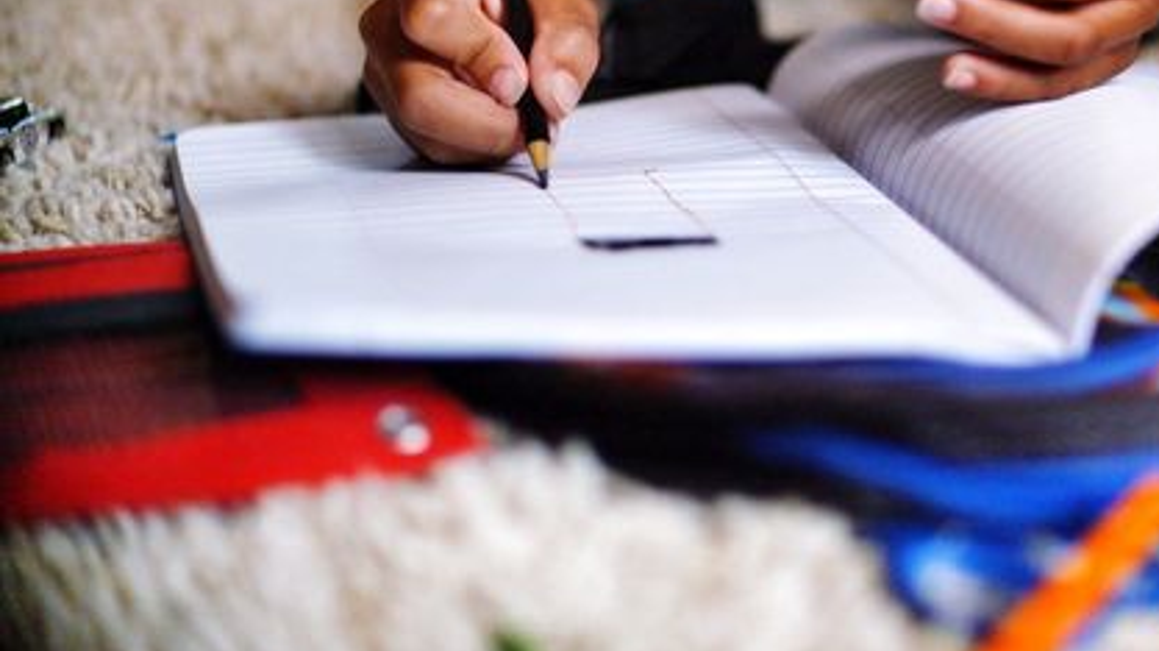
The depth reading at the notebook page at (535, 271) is 47.7 centimeters.
